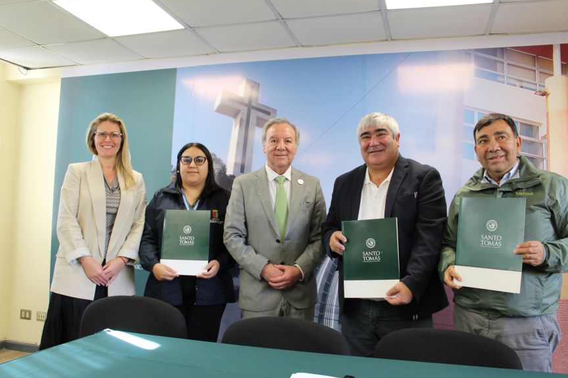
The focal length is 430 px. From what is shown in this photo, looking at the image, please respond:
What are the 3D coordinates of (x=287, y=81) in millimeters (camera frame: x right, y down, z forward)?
(35, -1055, 4232)

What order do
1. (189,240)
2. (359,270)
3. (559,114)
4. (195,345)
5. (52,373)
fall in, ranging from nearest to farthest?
(52,373) → (195,345) → (359,270) → (189,240) → (559,114)

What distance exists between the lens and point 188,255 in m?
2.76

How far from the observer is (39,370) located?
1.40m

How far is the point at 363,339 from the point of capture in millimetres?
2379

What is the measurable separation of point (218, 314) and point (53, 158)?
11.3 feet

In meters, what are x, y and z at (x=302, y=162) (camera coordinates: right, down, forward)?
(0.18, -0.26, 4.11)

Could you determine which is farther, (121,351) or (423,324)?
(423,324)

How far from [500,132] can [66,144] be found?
14.7 ft

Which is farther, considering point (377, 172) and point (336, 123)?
point (336, 123)

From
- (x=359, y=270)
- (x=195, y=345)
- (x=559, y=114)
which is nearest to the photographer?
(x=195, y=345)

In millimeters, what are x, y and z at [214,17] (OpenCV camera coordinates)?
(-592, -1457, 3653)

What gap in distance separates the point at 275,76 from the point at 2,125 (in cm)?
331

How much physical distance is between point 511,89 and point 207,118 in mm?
2853

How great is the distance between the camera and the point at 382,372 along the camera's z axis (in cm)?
140

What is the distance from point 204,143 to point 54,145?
207cm

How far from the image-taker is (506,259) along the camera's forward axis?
206 centimetres

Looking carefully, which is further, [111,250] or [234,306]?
[234,306]

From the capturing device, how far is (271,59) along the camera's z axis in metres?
4.31

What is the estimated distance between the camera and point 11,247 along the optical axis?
515 centimetres

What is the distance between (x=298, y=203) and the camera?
2.81 m

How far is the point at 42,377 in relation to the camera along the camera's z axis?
134cm

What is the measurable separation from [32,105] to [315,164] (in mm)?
3626
